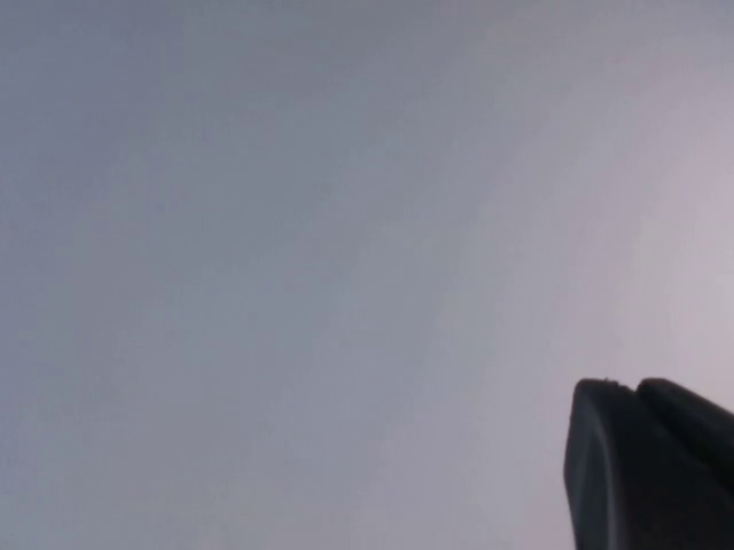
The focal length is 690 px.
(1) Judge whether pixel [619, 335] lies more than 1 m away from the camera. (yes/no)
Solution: no
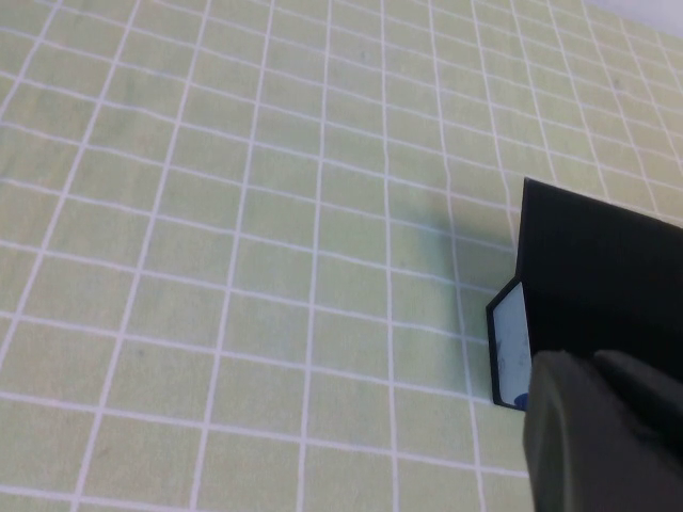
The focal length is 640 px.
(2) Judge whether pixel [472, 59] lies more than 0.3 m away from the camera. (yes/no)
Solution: yes
